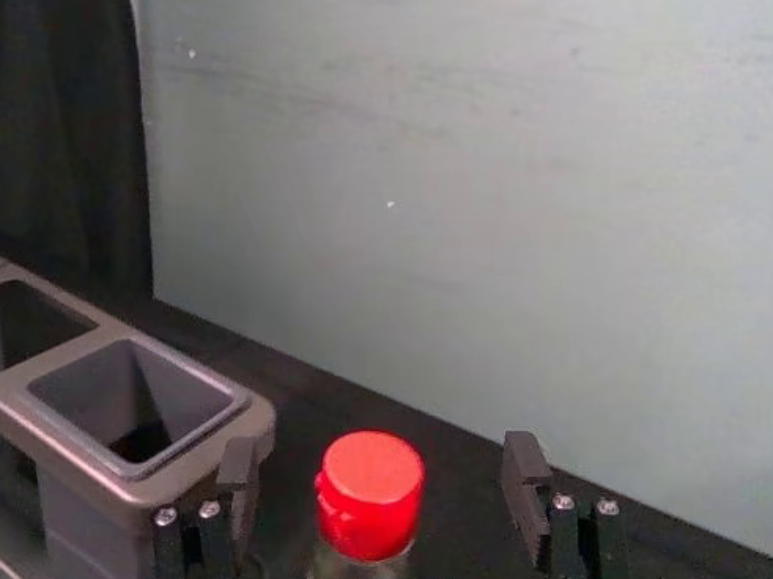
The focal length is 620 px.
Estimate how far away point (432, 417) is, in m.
0.469
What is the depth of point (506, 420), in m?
0.792
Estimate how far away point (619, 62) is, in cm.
60.5
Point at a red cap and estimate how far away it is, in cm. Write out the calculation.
Location: (367, 483)
Edge pixels: (317, 489), (419, 501)
Apparent size = √((419 − 317)² + (501 − 489)²) = 103 px
Real size ≈ 2.9 cm
Depth = focal length × real size / apparent size = 620 × 2.9 / 103 = 17.5 cm
